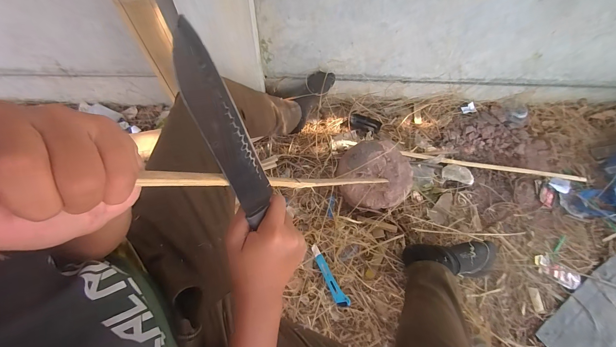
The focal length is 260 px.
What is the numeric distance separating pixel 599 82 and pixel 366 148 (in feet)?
2.859

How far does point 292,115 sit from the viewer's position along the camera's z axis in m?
0.848

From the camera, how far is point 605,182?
84.7 centimetres

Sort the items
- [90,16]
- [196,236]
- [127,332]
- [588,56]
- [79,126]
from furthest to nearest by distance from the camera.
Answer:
[588,56] > [90,16] > [196,236] > [127,332] > [79,126]

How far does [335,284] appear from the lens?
27.35 inches

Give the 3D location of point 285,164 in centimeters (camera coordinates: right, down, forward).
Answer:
(-7.5, -3.0, 88.8)

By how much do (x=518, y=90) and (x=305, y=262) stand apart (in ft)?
3.149

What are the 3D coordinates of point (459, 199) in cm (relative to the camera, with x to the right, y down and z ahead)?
(48.1, 8.3, 83.4)

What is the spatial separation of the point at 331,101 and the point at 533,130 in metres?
0.739

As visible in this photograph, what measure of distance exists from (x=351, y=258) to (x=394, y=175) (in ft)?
0.870

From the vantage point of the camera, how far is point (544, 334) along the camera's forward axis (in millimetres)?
641

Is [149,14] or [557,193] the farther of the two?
[557,193]

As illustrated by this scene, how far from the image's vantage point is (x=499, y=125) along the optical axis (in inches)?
37.46

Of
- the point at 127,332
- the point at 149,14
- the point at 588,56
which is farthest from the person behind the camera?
the point at 588,56

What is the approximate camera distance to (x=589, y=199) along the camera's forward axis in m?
0.823

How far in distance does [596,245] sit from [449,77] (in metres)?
0.662

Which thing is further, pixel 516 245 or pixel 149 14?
pixel 516 245

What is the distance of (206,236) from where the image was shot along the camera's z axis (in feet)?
1.401

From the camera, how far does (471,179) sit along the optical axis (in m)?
0.831

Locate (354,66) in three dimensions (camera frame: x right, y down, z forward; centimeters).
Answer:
(15.2, -35.2, 86.6)

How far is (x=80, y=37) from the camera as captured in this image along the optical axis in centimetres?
73.3

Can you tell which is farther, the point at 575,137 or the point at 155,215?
the point at 575,137

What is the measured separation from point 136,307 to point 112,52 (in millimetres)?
825
